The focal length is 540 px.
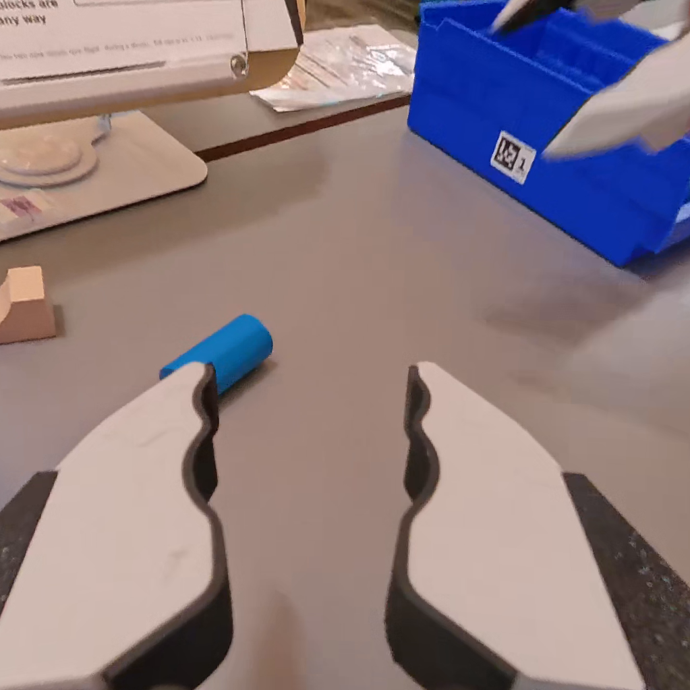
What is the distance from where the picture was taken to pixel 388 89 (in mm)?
664

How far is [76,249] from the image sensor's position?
14.69 inches

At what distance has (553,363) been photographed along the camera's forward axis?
37.5 centimetres

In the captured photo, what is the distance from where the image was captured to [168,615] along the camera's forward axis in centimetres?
6.3

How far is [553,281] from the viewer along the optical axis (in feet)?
1.461

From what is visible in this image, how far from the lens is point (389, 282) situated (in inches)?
16.08

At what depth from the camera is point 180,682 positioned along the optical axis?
0.064 metres

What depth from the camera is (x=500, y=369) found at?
14.22 inches

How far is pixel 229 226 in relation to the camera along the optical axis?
42.4 cm
